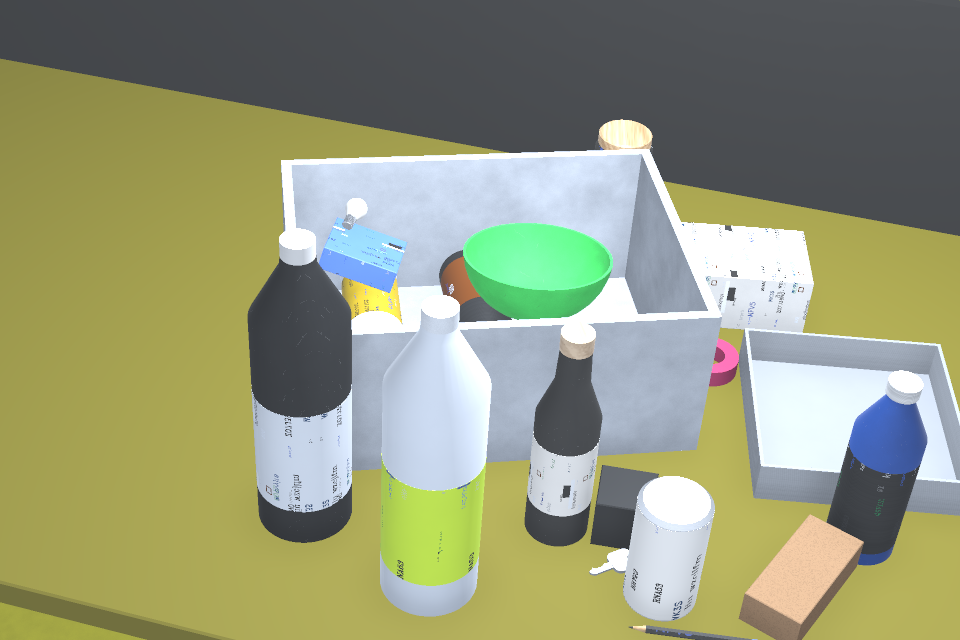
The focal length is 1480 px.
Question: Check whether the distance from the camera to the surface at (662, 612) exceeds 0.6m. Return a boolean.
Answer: true

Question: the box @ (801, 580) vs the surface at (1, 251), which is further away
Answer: The surface at (1, 251), I'd say.

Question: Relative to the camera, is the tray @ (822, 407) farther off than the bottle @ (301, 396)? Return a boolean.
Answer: true

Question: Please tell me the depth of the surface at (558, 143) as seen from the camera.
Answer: About 1.94m from the camera.

